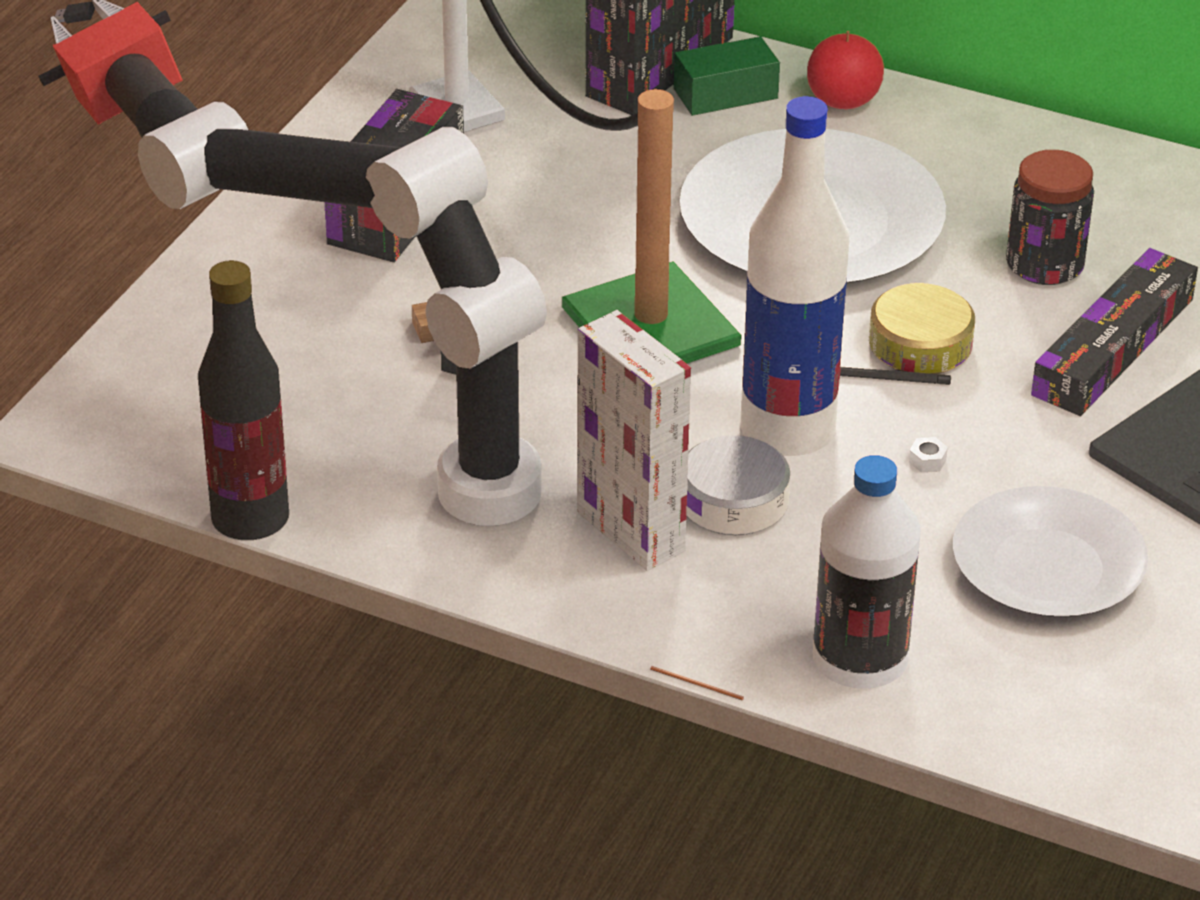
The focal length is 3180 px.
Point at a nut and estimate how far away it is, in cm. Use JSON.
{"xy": [928, 454], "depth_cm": 248.9}
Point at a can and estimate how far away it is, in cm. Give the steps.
Position in the image: (736, 485)
Opposite edges: (687, 483), (789, 486)
Size in the image = √((789 − 687)² + (486 − 483)²) = 102 px
True size ≈ 7.7 cm
Distance = focal length × true size / size in the image = 3180 × 7.7 / 102 = 240.1 cm
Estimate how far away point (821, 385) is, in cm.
245.0
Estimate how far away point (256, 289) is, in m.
2.647
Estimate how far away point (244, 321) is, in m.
2.295
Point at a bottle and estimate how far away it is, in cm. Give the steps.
Position in the image: (866, 580)
Opposite edges: (818, 568), (916, 575)
Size in the image = √((916 − 818)² + (575 − 568)²) = 98 px
True size ≈ 7.0 cm
Distance = focal length × true size / size in the image = 3180 × 7.0 / 98 = 227.1 cm
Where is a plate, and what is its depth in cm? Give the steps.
Position in the image: (1050, 550)
Opposite edges: (954, 551), (1146, 551)
Size in the image = 1146 − 954 = 192 px
True size ≈ 14.4 cm
Distance = focal length × true size / size in the image = 3180 × 14.4 / 192 = 238.5 cm
